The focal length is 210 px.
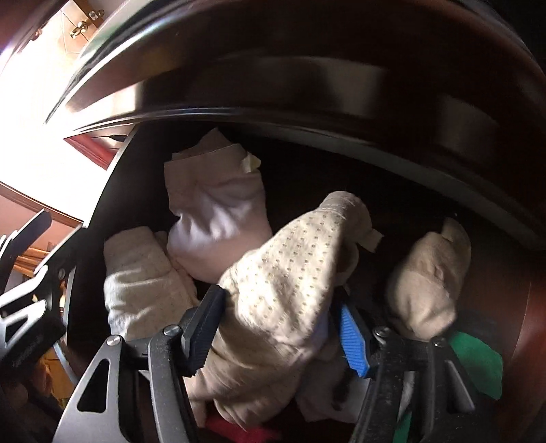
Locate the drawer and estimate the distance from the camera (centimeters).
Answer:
(113, 191), 10.9 centimeters

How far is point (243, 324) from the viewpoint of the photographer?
88 millimetres

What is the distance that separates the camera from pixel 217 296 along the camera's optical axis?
9.6 cm

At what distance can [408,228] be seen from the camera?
13.3 cm

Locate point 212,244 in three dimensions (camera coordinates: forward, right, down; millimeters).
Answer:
(125, -39, 6)

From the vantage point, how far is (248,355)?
8.7 cm

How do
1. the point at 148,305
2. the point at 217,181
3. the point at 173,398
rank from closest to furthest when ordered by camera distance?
the point at 173,398 < the point at 148,305 < the point at 217,181

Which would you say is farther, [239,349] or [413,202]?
[413,202]

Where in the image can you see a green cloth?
(478,361)

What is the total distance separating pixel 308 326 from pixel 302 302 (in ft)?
0.036

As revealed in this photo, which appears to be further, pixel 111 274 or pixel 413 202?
pixel 413 202

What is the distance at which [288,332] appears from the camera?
80 millimetres

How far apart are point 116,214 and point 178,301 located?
0.076m

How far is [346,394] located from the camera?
98 millimetres

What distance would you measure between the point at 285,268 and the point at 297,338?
0.031 metres

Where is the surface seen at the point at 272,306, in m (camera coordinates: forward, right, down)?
(0.082, -0.001, 0.029)

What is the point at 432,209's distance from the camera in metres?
0.133

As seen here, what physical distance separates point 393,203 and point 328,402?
148 mm

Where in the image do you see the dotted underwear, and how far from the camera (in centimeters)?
[283, 273], 8.7 centimeters

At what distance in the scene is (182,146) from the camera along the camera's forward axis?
0.146m
